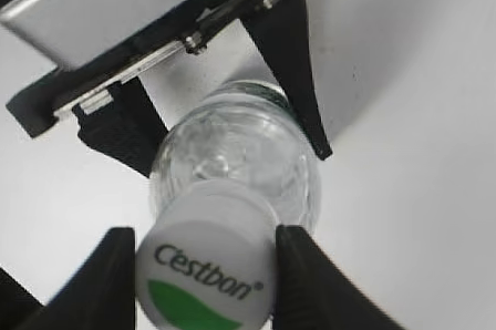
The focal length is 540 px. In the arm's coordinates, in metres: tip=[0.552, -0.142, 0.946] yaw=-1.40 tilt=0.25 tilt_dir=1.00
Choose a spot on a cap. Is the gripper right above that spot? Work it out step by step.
Cap: pixel (205, 281)
Spot straight below the gripper: (208, 271)
Gap right in the image ≈ 0.002 m
Gap up in the image ≈ 0.006 m
Image right, in the arm's axes = (cos(yaw), sin(yaw)) = (cos(-1.40), sin(-1.40)) = (0.170, -0.985)
Image up, in the arm's axes = (-sin(yaw), cos(yaw)) = (0.985, 0.170)
Move = gap right × image right + gap up × image up = 0.002 × (0.170, -0.985) + 0.006 × (0.985, 0.170) = (0.006, -0.001) m
Goal = tip + move = (0.552, -0.142) + (0.006, -0.001) = (0.558, -0.143) m
Length of the move = √(0.006² + (-0.001)²) = 0.006 m
Lined up (within 0.02 m)? 0.006 < 0.02, so yes
